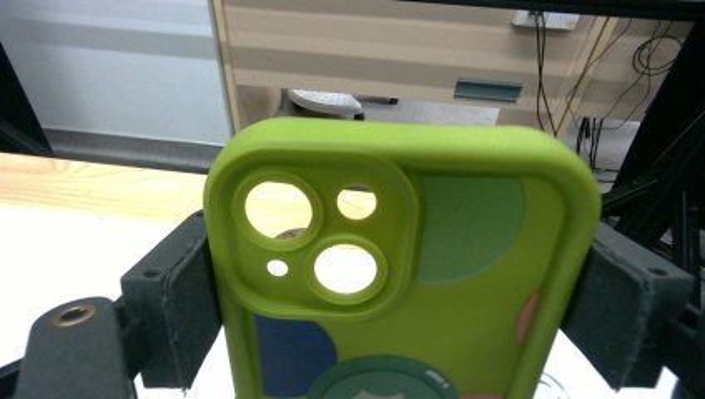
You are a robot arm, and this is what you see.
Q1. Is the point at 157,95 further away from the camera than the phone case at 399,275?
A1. Yes

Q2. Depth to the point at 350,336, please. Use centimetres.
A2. 7.4 cm

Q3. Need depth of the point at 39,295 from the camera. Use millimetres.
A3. 215 mm

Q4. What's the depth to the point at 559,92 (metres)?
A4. 1.172 m

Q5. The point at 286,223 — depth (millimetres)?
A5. 305 mm

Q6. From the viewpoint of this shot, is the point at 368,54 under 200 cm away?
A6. Yes

